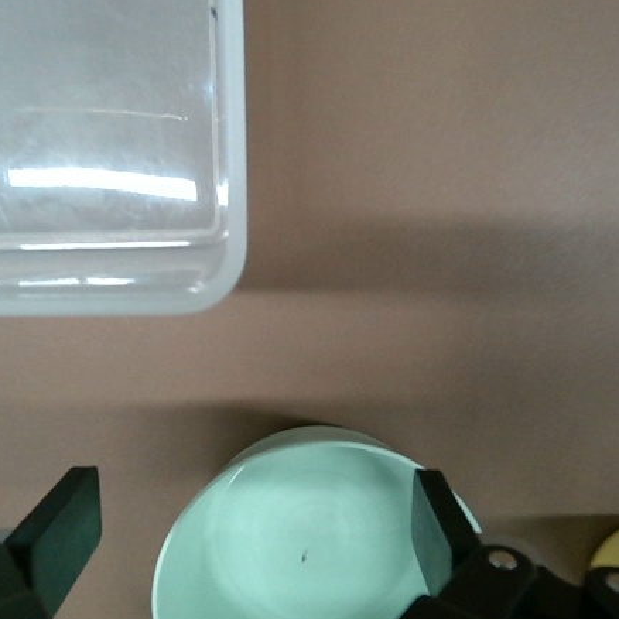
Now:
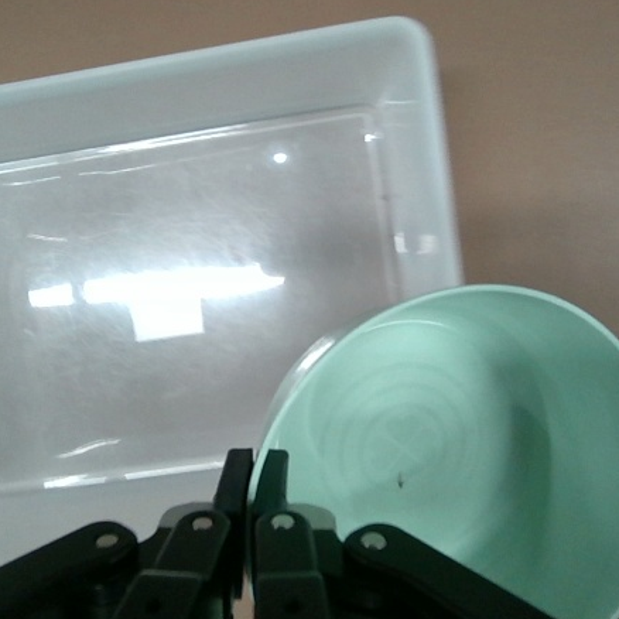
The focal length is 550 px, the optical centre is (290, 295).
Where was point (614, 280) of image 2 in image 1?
[581, 20]
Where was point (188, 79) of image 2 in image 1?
out of view
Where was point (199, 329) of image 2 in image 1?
out of view
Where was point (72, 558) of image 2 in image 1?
on the gripper
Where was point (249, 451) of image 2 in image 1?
on the gripper
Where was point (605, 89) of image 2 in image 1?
out of view
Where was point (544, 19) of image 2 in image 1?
out of view
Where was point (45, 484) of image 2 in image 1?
out of view
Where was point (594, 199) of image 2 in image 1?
out of view
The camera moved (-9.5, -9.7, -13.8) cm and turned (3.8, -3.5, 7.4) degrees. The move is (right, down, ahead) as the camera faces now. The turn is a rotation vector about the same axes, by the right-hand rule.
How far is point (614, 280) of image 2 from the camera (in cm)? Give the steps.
Same point in image 1: (581, 20)
Lens distortion: small
Corrected for the turn = (581, 20) rotated by (-3.8, 3.5, -7.4) degrees = (579, 19)
Parallax in y = 19 − 280 = -261 px
Pixels from centre = 19 − 295 = -276 px
Depth = (focal length × move down − pixels from centre × move ahead) / parallax = (550 × (-9.7) − (-276) × (-13.8)) / (-261) = (-5335 − 3808.8) / (-261) = -9143.8 / (-261) = 35.0 cm
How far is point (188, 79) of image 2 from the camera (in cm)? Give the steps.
Same point in image 1: out of view, so can't triangulate
Depth by eye ≈ 27.2 cm
